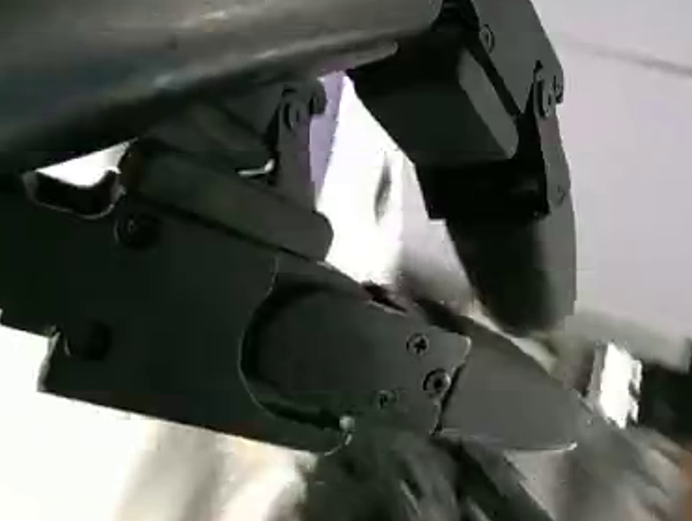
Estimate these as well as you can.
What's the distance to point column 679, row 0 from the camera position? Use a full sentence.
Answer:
Point column 679, row 0 sits 524 mm from the camera.
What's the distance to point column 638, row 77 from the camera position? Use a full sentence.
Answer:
Point column 638, row 77 sits 582 mm from the camera.
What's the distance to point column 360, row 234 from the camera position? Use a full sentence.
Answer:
Point column 360, row 234 sits 685 mm from the camera.
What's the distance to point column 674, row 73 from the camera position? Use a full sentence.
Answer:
Point column 674, row 73 sits 567 mm from the camera.
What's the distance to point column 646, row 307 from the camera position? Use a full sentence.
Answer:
Point column 646, row 307 sits 777 mm from the camera.
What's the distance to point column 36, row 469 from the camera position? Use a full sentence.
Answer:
Point column 36, row 469 sits 298 mm from the camera.
